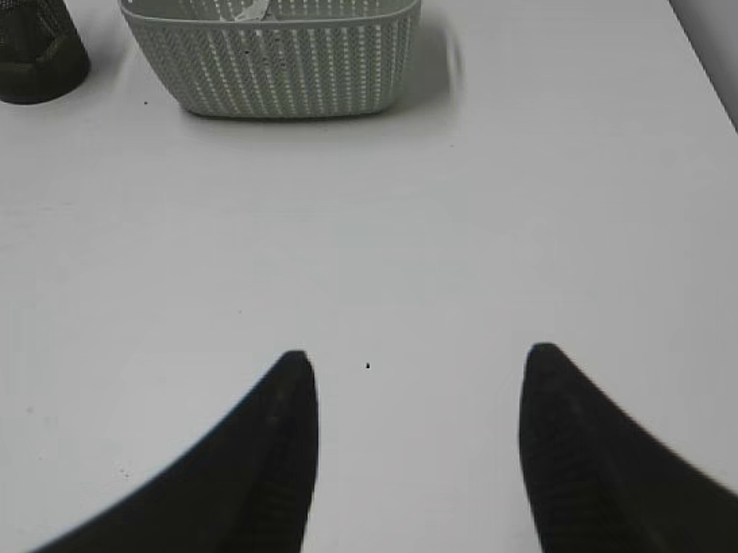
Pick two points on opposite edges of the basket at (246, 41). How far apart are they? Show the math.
Real size ≈ 18.2 cm
Edge pixels: (138, 41), (413, 41)
Apparent size = 413 - 138 = 275 px
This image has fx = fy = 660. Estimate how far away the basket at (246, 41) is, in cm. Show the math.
Distance from the camera = focal length · real size / apparent size = 660 · 18.2 / 275 = 43.7 cm
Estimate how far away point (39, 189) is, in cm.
45.3
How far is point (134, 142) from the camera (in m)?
0.483
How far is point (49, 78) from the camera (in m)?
0.502
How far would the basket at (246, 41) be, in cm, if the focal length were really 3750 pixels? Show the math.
Distance from the camera = focal length · real size / apparent size = 3750 · 18.2 / 275 = 248.2 cm
